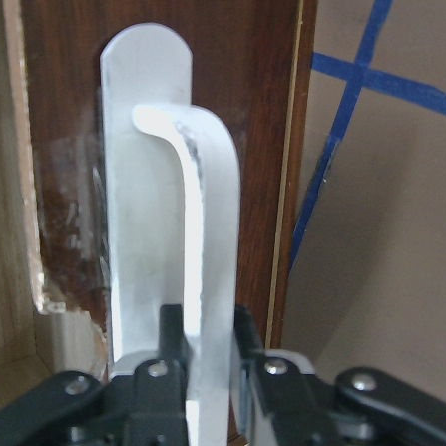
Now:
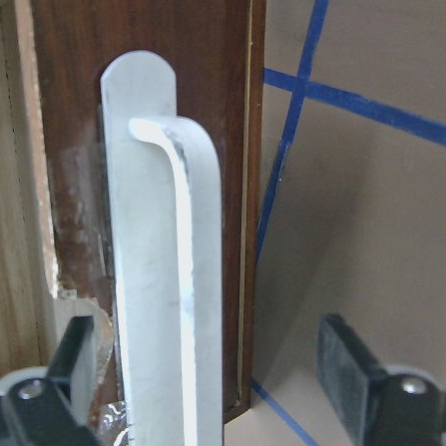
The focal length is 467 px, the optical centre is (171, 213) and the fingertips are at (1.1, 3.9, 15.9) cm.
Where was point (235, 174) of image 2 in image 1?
[274, 171]
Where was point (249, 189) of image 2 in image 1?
[288, 189]
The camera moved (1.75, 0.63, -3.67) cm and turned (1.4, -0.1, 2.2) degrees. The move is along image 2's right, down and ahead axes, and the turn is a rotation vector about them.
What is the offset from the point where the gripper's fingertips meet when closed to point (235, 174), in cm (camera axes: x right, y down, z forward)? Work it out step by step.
Match in image 1: (274, 171)
Lens distortion: small
Without the rotation = (274, 171) rotated by (-1.4, 0.1, -2.2) degrees = (273, 179)
Shift in x = 273 - 235 = 38 px
Pixels from centre = 273 - 171 = 102 px
Depth = (focal length * move right - pixels from centre * move ahead) / shift = (467 * 1.75 - 102 * (-3.67)) / 38 = (817.25 - (-374.34)) / 38 = 1191.59 / 38 = 31.4 cm
Right of the camera = (x - centre x) * depth / focal length = (235 - 171) * 31.4 / 467 = 4.3 cm
Down from the camera = (y - centre y) * depth / focal length = (174 - 213) * 31.4 / 467 = -2.6 cm
Offset = (right, down, depth) - fingertips = (4.3, -2.6, 31.4) - (1.1, 3.9, 15.9) = (3.2, -6.5, 15.5) cm
Between the fingers? no
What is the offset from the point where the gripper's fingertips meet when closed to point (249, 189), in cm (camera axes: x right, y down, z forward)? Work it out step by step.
Match in image 1: (288, 189)
Lens distortion: small
Without the rotation = (288, 189) rotated by (-1.4, 0.1, -2.2) degrees = (288, 196)
Shift in x = 288 - 249 = 39 px
Pixels from centre = 288 - 171 = 117 px
Depth = (focal length * move right - pixels from centre * move ahead) / shift = (467 * 1.75 - 117 * (-3.67)) / 39 = (817.25 - (-429.39)) / 39 = 1246.64 / 39 = 32.0 cm
Right of the camera = (x - centre x) * depth / focal length = (249 - 171) * 32.0 / 467 = 5.3 cm
Down from the camera = (y - centre y) * depth / focal length = (189 - 213) * 32.0 / 467 = -1.6 cm
Offset = (right, down, depth) - fingertips = (5.3, -1.6, 32.0) - (1.1, 3.9, 15.9) = (4.2, -5.5, 16.1) cm
Between the fingers? no
